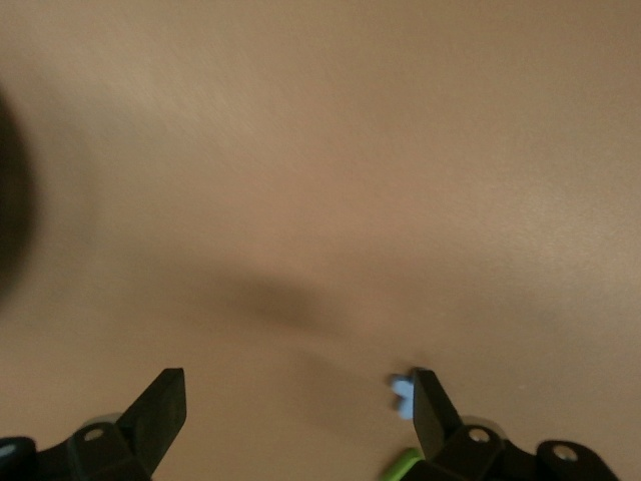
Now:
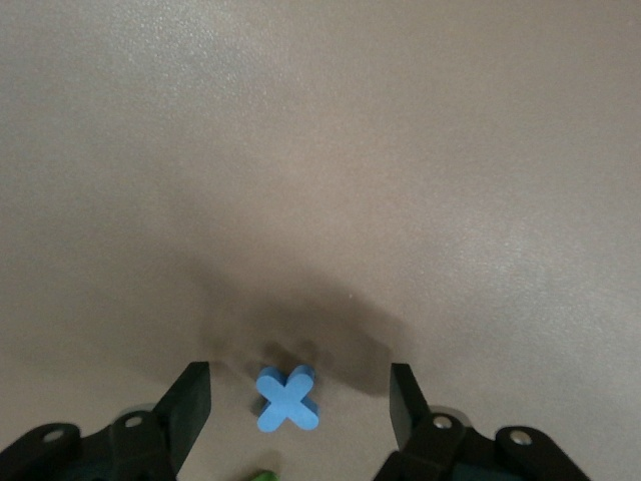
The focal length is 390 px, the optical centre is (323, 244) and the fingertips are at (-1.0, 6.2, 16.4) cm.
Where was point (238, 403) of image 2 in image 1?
[378, 403]
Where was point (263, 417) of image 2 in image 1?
[403, 410]
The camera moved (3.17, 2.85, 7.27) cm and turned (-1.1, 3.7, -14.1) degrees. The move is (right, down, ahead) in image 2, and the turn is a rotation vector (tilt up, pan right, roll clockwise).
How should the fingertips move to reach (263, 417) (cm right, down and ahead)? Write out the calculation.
Match in image 1: (403, 410)
Lens distortion: small
Corrected for the turn = (403, 410) rotated by (1.1, -3.7, 14.1) degrees = (336, 411)
Parallax in x = 336 - 263 = 73 px
Pixels from centre = 336 - 323 = 13 px
Depth = (focal length × move right - pixels from centre × move ahead) / parallax = (390 × 3.17 - 13 × 7.27) / 73 = (1236.3 - 94.51) / 73 = 1141.79 / 73 = 15.6 cm
Right of the camera = (x - centre x) × depth / focal length = (263 - 323) × 15.6 / 390 = -2.4 cm
Down from the camera = (y - centre y) × depth / focal length = (417 - 244) × 15.6 / 390 = 6.9 cm
From the fingertips = (right, down, depth) - fingertips = (-2.4, 6.9, 15.6) - (-1.0, 6.2, 16.4) = (-1.4, 0.7, -0.8) cm
Would the fingertips close on that exact spot? yes
